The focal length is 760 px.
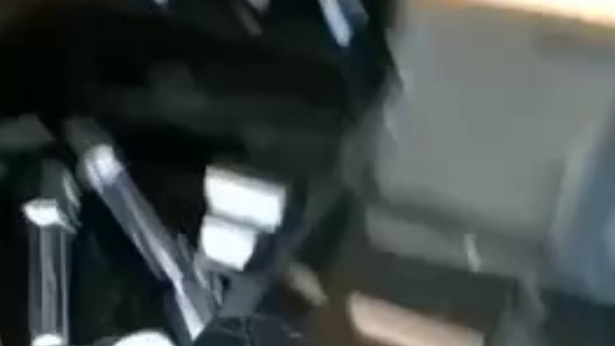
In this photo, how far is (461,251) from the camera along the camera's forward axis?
477 millimetres

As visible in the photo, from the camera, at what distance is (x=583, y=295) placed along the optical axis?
1.506 feet

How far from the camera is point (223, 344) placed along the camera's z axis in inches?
3.57

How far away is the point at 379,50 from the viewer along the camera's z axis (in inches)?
7.60
